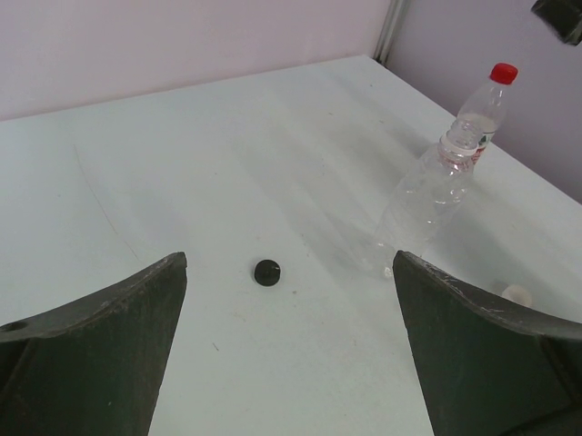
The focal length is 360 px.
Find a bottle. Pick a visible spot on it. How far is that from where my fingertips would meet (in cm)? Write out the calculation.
Where the fingertips would meet: pixel (289, 262), depth ≈ 14.9 cm
Bottle: pixel (423, 203), depth ≈ 33.5 cm
Ahead = object depth - fingertip depth = 33.5 - 14.9 = 18.6 cm
Right of the fingertips ≈ 12.4 cm
Down from the fingertips ≈ -3.4 cm
Total distance = √(ahead² + right² + down²) = √(18.6² + 12.4² + (-3.4)²) = 22.6 cm
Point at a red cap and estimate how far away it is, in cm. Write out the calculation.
Location: (504, 73)
Edge pixels: (493, 68), (514, 78)
Size in pixels = √((514 - 493)² + (78 - 68)²) = 23 px
Physical size ≈ 3.2 cm
Depth = focal length × physical size / size in pixels = 360 × 3.2 / 23 = 50.1 cm
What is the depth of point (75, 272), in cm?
38.3
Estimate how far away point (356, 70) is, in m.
0.798
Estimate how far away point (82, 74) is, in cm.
54.7
